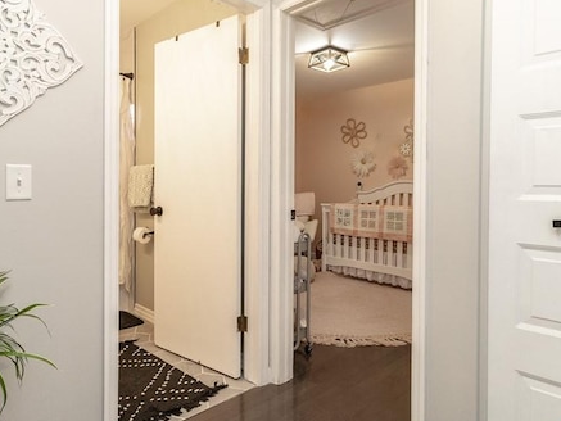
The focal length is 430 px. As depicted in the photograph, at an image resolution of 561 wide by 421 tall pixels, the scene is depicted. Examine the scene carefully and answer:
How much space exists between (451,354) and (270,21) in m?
1.87

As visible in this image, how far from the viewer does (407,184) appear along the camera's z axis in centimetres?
537

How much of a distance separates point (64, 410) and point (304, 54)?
13.6 ft

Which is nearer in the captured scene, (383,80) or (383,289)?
(383,289)

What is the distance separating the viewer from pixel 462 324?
162 cm

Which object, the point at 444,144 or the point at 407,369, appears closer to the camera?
the point at 444,144

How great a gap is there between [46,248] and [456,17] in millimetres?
1739

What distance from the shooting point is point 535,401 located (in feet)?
4.83

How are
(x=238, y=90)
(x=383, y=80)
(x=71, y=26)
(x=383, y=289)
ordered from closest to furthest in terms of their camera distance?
(x=71, y=26), (x=238, y=90), (x=383, y=289), (x=383, y=80)

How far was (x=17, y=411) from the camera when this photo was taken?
58.8 inches

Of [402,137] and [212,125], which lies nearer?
[212,125]

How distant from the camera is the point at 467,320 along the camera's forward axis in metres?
1.61

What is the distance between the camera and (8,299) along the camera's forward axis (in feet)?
4.79

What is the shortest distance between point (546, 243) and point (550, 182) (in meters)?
0.20

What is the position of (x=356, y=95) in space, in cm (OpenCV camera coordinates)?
(117, -177, 665)

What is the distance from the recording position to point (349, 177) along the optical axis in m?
6.80

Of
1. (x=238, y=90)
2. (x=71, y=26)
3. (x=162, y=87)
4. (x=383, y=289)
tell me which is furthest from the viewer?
(x=383, y=289)

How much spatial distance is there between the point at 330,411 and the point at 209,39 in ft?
7.09

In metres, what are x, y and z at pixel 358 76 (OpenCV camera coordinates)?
(1.05, -1.80, 5.78)

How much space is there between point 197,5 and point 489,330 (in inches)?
106

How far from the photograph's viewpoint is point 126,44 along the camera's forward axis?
3731 millimetres

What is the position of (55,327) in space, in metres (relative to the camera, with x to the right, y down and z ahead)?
(-0.83, 0.44, 1.58)

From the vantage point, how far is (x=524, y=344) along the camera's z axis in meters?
1.49
